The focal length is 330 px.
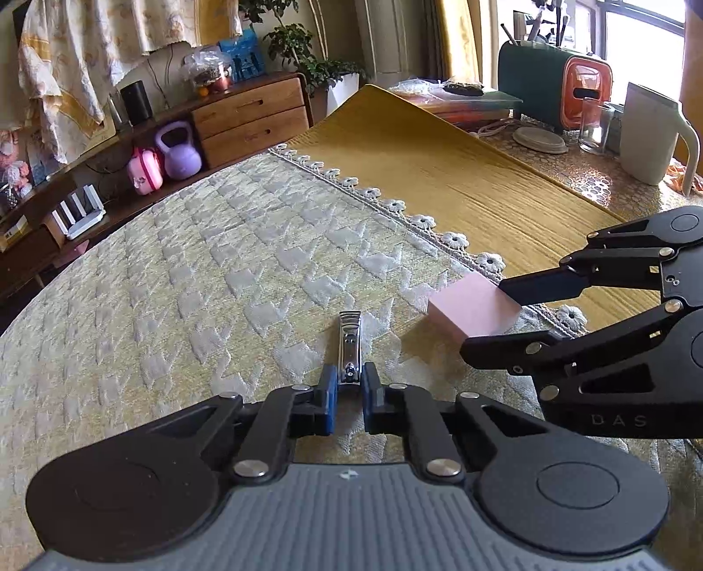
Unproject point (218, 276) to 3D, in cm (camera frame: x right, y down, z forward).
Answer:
(-10.3, -1.3, 24.8)

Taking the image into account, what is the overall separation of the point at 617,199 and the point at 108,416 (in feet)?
1.675

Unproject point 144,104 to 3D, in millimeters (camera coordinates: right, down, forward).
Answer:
(-961, -893, 1150)

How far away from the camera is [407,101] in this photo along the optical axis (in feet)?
1.261

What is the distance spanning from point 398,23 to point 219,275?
1.564 meters

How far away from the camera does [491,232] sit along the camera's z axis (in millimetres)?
243

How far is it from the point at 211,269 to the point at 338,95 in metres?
1.399

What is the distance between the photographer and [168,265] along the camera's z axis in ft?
0.891

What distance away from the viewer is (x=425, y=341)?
182mm

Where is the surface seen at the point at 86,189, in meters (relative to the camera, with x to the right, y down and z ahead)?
(-1.251, -0.498, 1.152)

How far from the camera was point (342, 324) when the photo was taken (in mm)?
192

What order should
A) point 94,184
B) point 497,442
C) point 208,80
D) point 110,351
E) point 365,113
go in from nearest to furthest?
point 497,442, point 110,351, point 365,113, point 208,80, point 94,184

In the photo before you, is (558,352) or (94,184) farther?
(94,184)

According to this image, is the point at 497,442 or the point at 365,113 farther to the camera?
the point at 365,113

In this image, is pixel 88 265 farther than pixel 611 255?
Yes

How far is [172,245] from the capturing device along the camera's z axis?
292mm

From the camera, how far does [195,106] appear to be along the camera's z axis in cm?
110.8

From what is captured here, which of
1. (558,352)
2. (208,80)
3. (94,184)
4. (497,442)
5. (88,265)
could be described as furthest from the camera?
(94,184)

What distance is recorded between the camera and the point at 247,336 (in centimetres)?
20.2

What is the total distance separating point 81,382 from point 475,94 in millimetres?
569

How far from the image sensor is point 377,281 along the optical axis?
0.221 metres

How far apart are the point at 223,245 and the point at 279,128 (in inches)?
50.04

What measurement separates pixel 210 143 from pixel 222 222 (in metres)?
1.175
